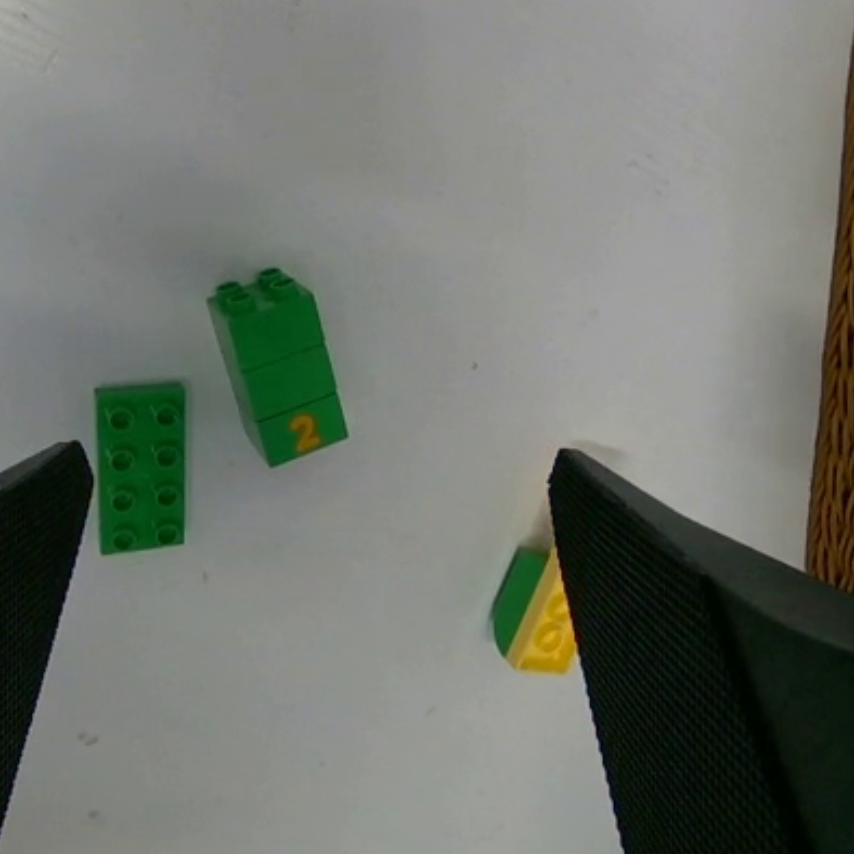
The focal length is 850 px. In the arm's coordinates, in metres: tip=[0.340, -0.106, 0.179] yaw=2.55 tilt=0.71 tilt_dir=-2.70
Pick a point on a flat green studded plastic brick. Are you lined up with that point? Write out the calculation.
Flat green studded plastic brick: at (139, 464)
Spot straight below the gripper: (147, 285)
Offset right in the image ≈ -0.008 m
Offset up in the image ≈ -0.063 m
Image right, in the arm's axes = (cos(yaw), sin(yaw)) = (cos(2.55), sin(2.55)) = (-0.830, 0.558)
Image up, in the arm's axes = (-sin(yaw), cos(yaw)) = (-0.558, -0.830)
Move = offset right * image right + offset up * image up = -0.008 * (-0.830, 0.558) + (-0.063) * (-0.558, -0.830) = (0.042, 0.048) m
New position = tip + move = (0.340, -0.106) + (0.042, 0.048) = (0.382, -0.058) m
Length of the move = sqrt(0.042^2 + 0.048^2) = 0.064 m
Lined up (within 0.02 m)? 0.064 >= 0.02, so no
